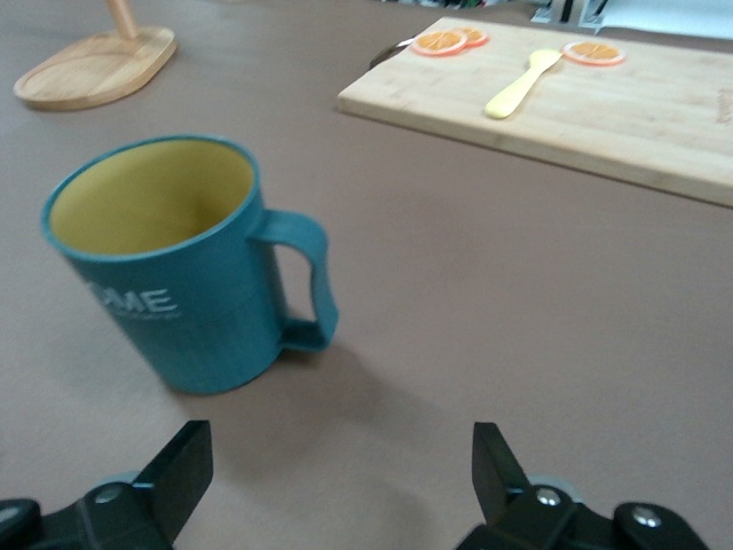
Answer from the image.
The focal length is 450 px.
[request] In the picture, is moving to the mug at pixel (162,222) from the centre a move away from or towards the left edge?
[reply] towards
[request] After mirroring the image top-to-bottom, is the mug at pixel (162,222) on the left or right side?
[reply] left
